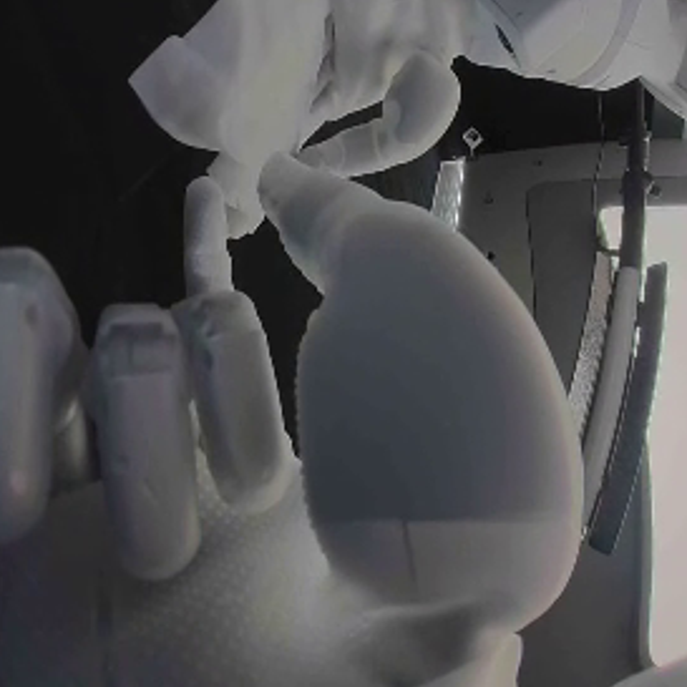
the surface at (549, 335) distance from lens	167.6 cm.
depth of the surface at (504, 79)	231.1 cm.
which farther the surface at (172, 174) vs the surface at (79, 280)	The surface at (172, 174).
straight-line distance the surface at (456, 184) to the surface at (79, 280)	283.9 cm.
the surface at (167, 3) observed depth	48.2 cm.
